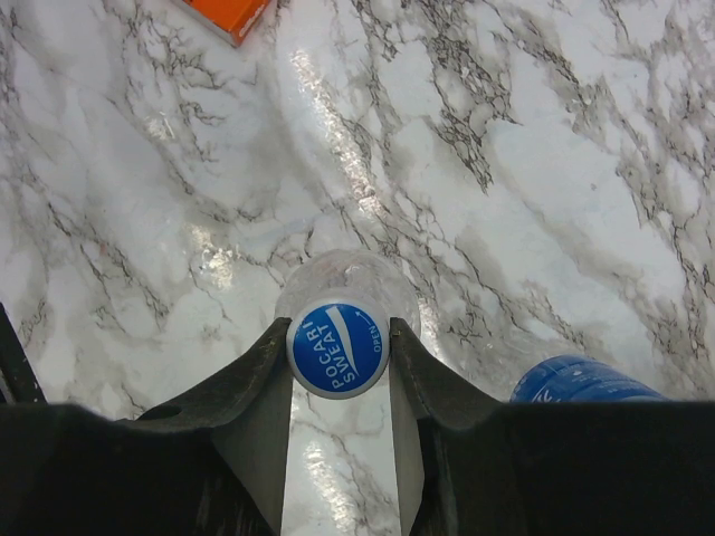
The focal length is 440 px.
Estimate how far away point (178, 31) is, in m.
0.330
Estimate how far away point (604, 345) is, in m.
0.331
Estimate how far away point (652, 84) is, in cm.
32.6
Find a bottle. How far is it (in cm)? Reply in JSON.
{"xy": [341, 298], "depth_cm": 11.7}
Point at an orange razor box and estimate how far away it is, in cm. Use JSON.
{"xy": [229, 17], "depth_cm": 30.8}
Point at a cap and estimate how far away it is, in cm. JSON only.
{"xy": [339, 343], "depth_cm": 11.9}
